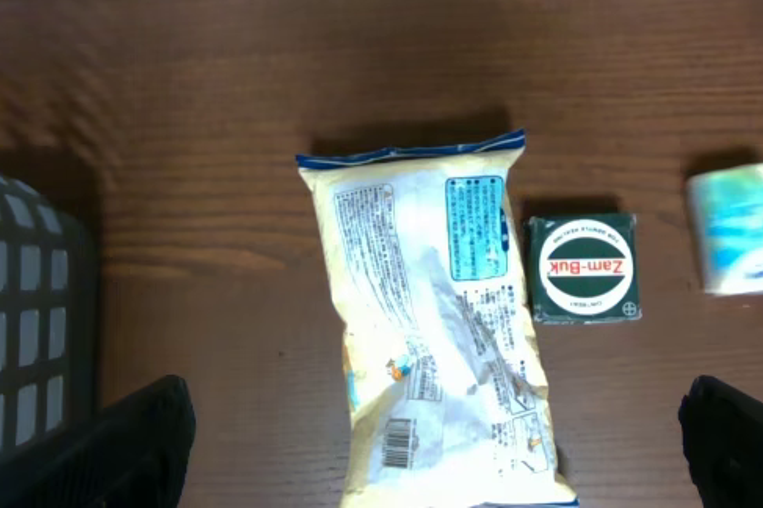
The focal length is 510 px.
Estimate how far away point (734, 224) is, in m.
0.300
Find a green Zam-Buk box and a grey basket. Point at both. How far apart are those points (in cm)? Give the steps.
Green Zam-Buk box: pixel (583, 259), depth ≈ 29.7 cm
Grey basket: pixel (13, 267), depth ≈ 23.5 cm
Offset in the image plane ≈ 28.4 cm
Depth offset = 29.7 - 23.5 = 6.2 cm
Distance = √(offset in the image plane² + depth offset²) = √(28.4² + 6.2²) = 29.1 cm
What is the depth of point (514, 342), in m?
0.293
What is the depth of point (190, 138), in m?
0.332
